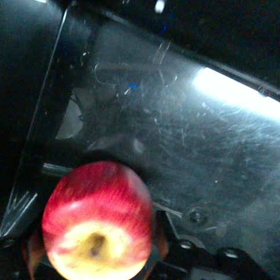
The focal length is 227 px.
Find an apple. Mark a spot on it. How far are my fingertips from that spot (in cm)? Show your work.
Where the fingertips would meet: at (103, 228), depth: about 16.4 cm
Apple: at (98, 221), depth: about 12.3 cm
Forward = object depth - fingertip depth = 12.3 - 16.4 = -4.1 cm
Right of the fingertips: about 0.0 cm
Down from the fingertips: about -1.9 cm
Total distance = sqrt(forward^2 + right^2 + down^2) = sqrt((-4.1)^2 + 0.0^2 + (-1.9)^2) = 4.5 cm
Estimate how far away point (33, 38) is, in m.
0.132
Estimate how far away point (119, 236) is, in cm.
12.4
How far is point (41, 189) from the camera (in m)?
0.189
